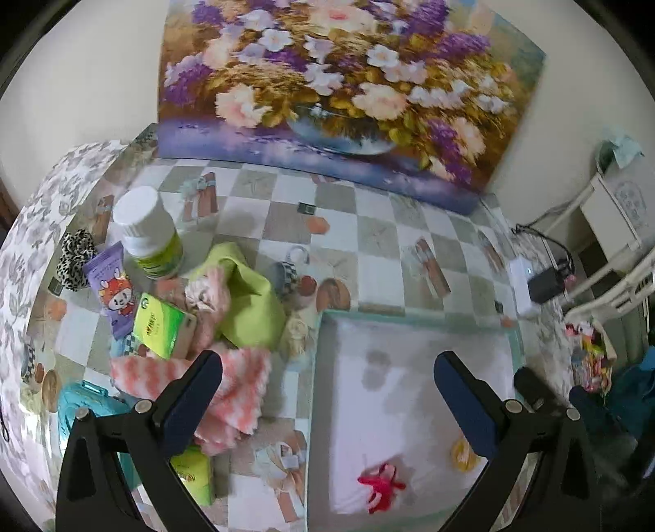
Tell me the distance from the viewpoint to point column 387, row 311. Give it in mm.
~296 millimeters
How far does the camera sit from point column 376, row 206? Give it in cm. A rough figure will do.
~38 centimeters
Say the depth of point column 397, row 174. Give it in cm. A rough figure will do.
~38 centimeters
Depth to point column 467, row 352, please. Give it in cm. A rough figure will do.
~29 centimeters
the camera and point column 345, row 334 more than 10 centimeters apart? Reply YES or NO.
YES
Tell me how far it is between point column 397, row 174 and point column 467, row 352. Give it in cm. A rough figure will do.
~30 centimeters
